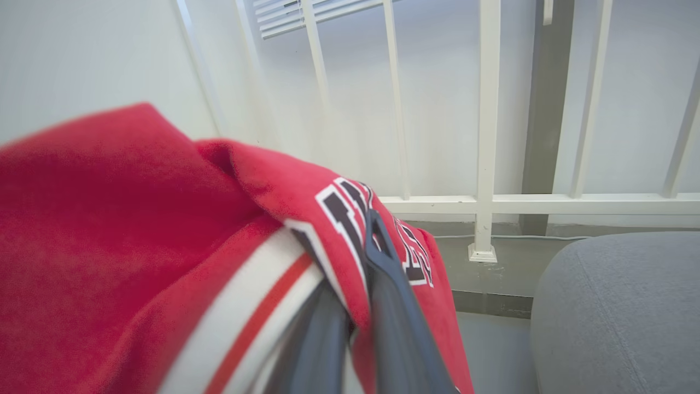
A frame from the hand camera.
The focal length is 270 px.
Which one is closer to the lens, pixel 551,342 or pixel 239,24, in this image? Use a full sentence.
Between pixel 551,342 and pixel 239,24, the one closer to the camera is pixel 551,342.
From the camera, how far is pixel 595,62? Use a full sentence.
The camera sees pixel 595,62 at a depth of 505mm.
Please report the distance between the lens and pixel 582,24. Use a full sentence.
The depth of pixel 582,24 is 619mm.
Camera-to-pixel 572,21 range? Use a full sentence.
In this image, the depth of pixel 572,21 is roughly 612mm.
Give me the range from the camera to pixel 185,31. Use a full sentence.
Relative to the camera, pixel 185,31 sits at a depth of 770mm.
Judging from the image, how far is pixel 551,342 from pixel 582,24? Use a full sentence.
The vector from pixel 551,342 to pixel 582,24 has a length of 725mm.
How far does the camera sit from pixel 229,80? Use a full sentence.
Pixel 229,80 has a depth from the camera of 878mm.
